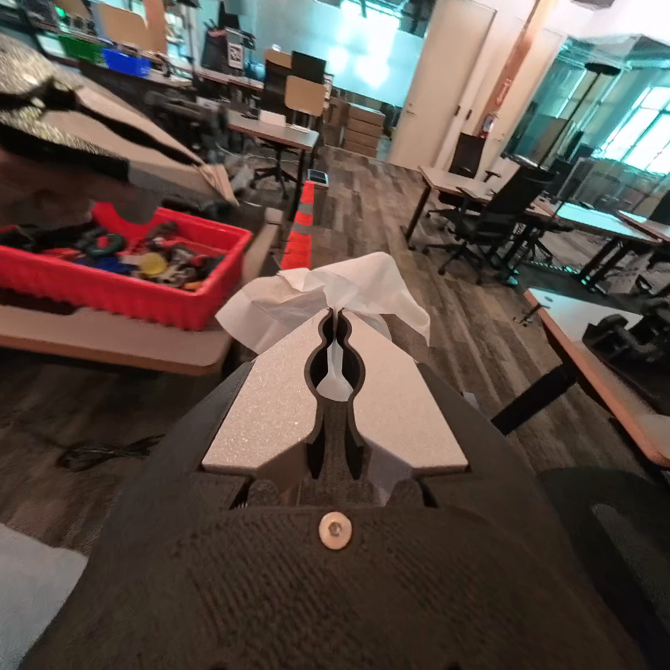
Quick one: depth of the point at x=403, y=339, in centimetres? around 189.8 centimetres
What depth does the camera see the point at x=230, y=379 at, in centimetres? around 8.7 centimetres
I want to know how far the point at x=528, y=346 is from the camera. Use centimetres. around 219.2 centimetres
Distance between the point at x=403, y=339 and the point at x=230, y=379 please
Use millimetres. around 1877 millimetres
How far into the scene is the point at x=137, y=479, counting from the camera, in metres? around 0.061 metres
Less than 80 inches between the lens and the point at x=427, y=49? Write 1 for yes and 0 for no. 0
